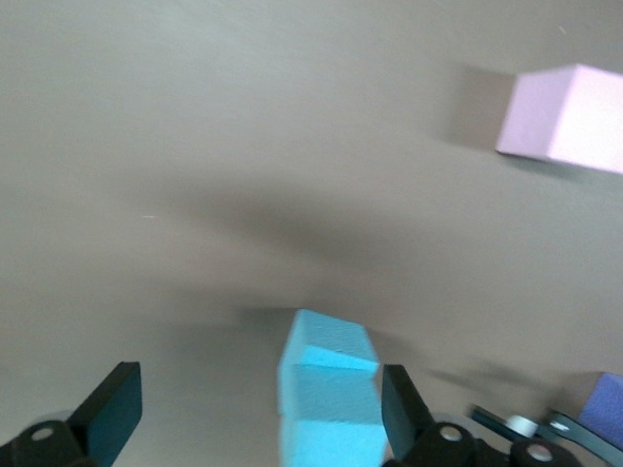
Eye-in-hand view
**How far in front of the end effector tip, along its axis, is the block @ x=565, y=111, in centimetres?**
10.7 centimetres

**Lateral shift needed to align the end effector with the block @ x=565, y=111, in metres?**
right by 0.188 metres

